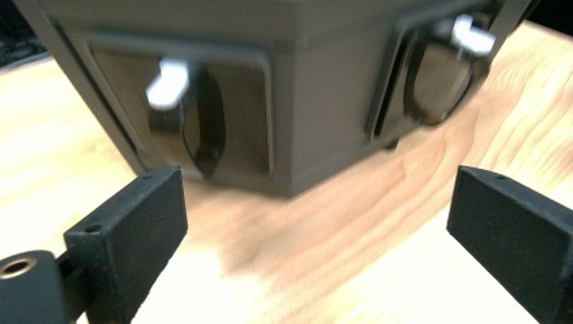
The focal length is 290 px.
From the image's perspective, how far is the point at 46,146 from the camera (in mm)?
220

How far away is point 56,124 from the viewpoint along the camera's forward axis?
236 millimetres
